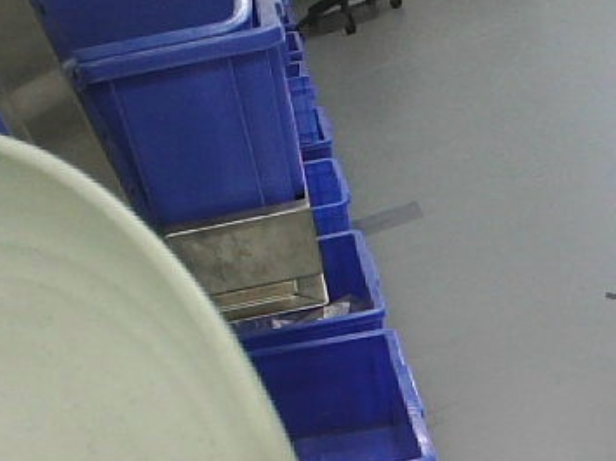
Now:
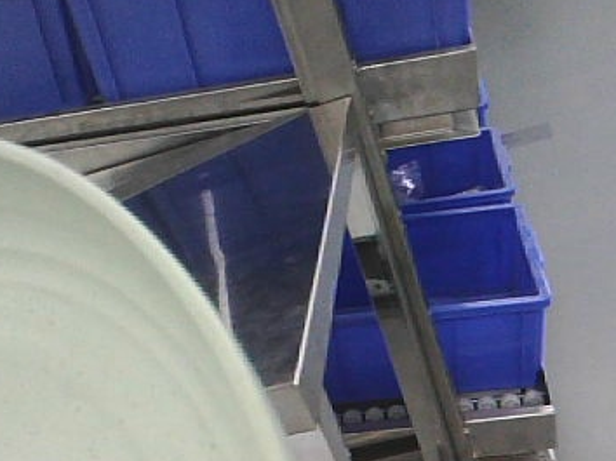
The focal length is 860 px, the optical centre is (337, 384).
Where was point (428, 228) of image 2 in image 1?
[289, 363]
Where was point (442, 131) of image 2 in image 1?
[282, 299]
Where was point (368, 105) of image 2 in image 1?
hidden
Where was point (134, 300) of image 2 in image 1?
moved
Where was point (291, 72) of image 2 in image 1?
hidden
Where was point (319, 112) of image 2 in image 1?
hidden
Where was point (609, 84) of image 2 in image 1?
[469, 159]
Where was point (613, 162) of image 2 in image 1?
[483, 246]
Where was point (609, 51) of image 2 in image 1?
[464, 123]
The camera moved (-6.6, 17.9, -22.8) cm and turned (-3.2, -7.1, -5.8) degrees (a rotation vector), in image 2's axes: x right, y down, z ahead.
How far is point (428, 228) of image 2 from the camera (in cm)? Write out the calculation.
Match in image 1: (289, 363)
Lens distortion: small
Without the rotation = (289, 363) rotated by (3.2, 7.1, 5.8) degrees = (400, 315)
Parallax in y = 315 − 228 = 87 px
Pixels from centre = 315 − 384 = -69 px
Depth = (focal length × move down − pixels from centre × move ahead) / parallax = (860 × 17.9 − (-69) × (-22.8)) / 87 = (15394 − 1573.2) / 87 = 13820.8 / 87 = 158.9 cm
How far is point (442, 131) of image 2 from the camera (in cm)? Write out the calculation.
Match in image 1: (282, 299)
Lens distortion: small
Without the rotation = (282, 299) rotated by (3.2, 7.1, 5.8) degrees = (400, 250)
Parallax in y = 250 − 131 = 119 px
Pixels from centre = 250 − 384 = -134 px
Depth = (focal length × move down − pixels from centre × move ahead) / parallax = (860 × 17.9 − (-134) × (-22.8)) / 119 = (15394 − 3055.2) / 119 = 12338.8 / 119 = 103.7 cm
